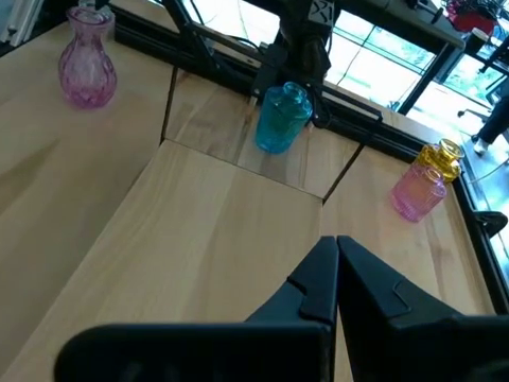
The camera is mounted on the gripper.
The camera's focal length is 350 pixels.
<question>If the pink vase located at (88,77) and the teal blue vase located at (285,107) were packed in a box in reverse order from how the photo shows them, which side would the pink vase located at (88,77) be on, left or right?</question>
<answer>right</answer>
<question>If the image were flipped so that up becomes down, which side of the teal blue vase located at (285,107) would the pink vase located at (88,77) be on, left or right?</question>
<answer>left</answer>
